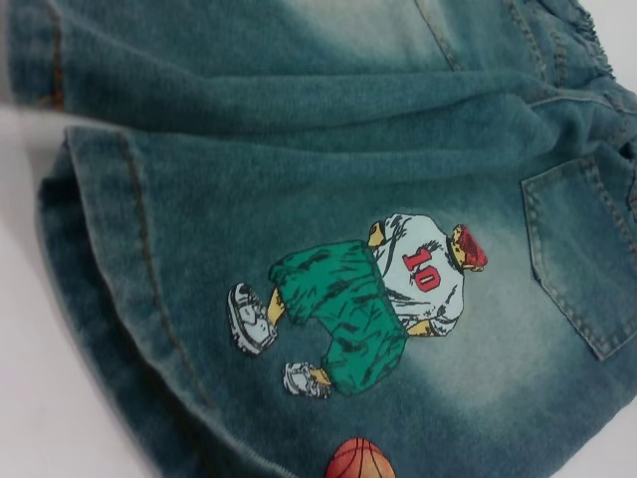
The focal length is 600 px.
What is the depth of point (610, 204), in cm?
43.2
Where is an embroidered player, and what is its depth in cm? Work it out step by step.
Position in the image: (368, 298)
Opposite edges: (330, 245), (397, 364)
Apparent span = sqrt((397 - 330)^2 + (364 - 245)^2) = 137 px
Real span: about 5.6 cm
Distance from the camera = focal length * real span / apparent span = 600 * 5.6 / 137 = 24.5 cm
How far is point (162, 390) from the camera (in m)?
0.180
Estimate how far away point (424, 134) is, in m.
0.297
